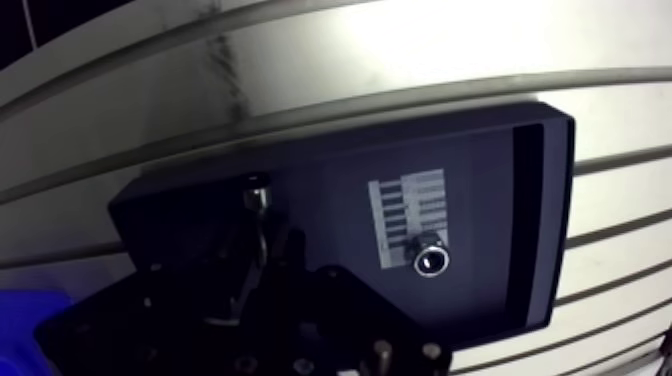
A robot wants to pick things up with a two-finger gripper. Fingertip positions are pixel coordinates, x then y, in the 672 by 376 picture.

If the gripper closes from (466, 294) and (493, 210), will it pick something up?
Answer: No

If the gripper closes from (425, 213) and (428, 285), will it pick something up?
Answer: Yes

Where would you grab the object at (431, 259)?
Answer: [[391, 265], [465, 236]]

